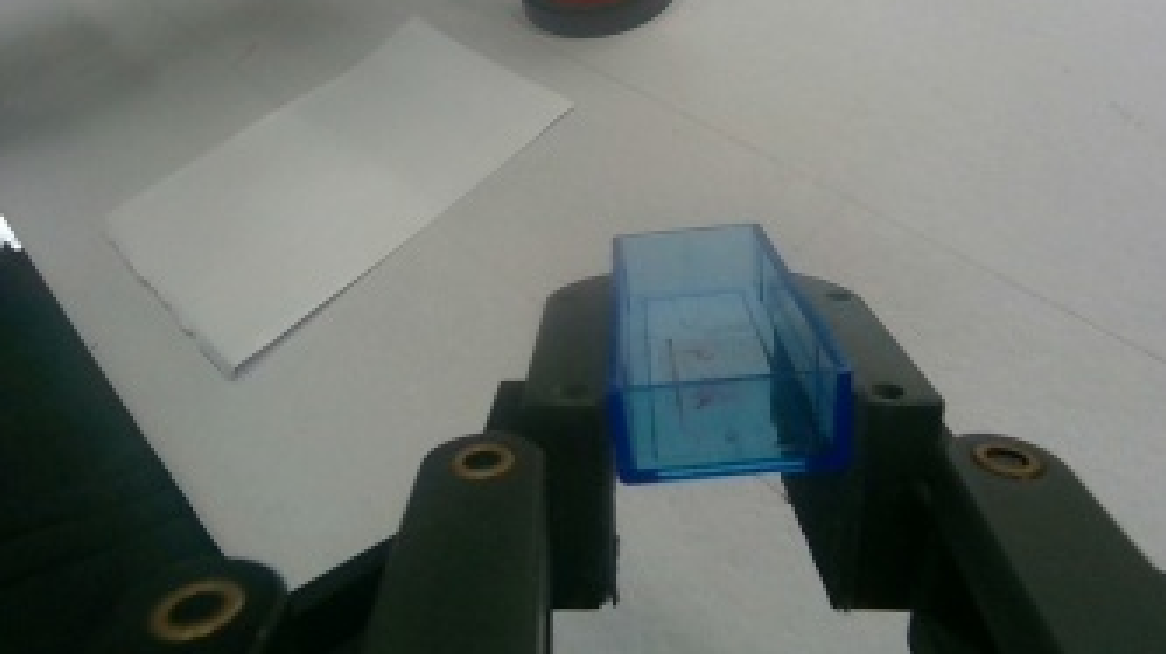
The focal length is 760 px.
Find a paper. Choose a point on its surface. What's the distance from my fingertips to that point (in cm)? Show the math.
Where the fingertips would meet: at (689, 340), depth ≈ 11.2 cm
Paper: at (271, 222), depth ≈ 27.1 cm
Forward = object depth - fingertip depth = 27.1 - 11.2 = 15.9 cm
Right of the fingertips ≈ -13.7 cm
Down from the fingertips ≈ -3.3 cm
Distance = √(forward² + right² + down²) = √(15.9² + (-13.7)² + (-3.3)²) = 21.2 cm
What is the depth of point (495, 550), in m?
0.059
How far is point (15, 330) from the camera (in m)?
0.268
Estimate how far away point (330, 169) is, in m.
0.285
